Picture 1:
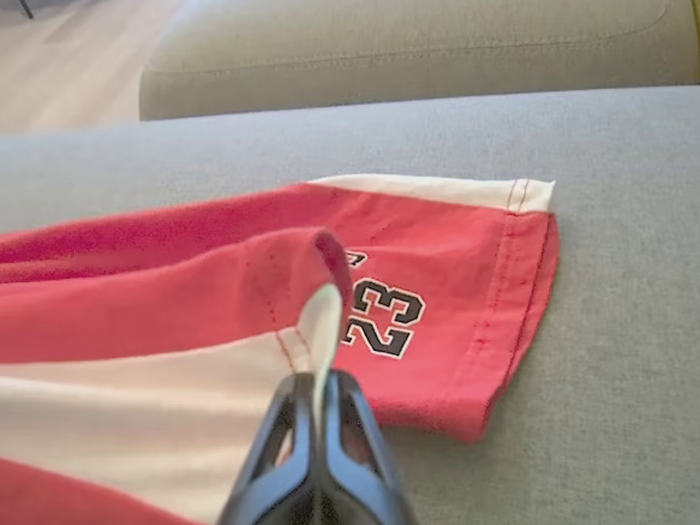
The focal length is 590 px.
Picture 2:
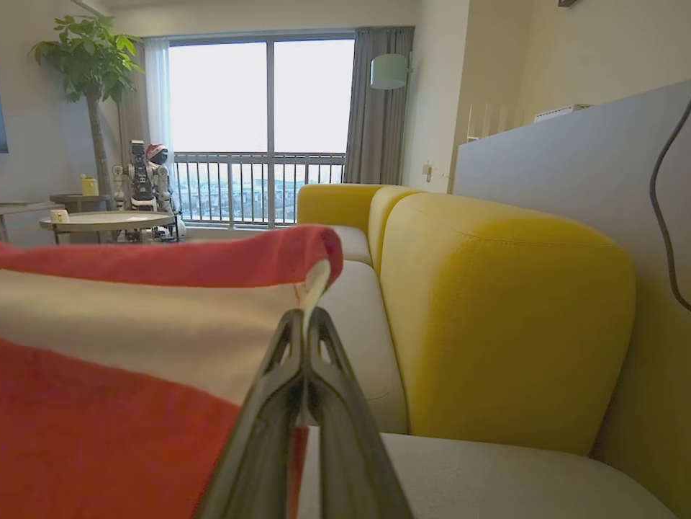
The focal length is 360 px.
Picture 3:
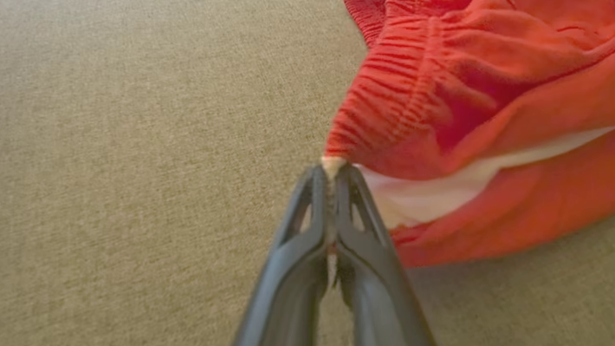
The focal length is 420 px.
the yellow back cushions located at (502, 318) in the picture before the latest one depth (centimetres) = 58
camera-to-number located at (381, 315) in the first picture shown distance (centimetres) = 25
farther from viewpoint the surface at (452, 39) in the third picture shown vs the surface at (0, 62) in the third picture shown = surface at (0, 62) in the third picture shown
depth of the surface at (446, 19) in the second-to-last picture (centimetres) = 221
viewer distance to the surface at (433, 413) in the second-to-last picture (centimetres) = 64
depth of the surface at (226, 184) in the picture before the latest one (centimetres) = 410
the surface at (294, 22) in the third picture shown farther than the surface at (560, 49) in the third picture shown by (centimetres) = 8
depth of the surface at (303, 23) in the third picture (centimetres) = 23
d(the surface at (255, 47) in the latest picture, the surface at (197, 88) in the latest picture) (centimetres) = 4
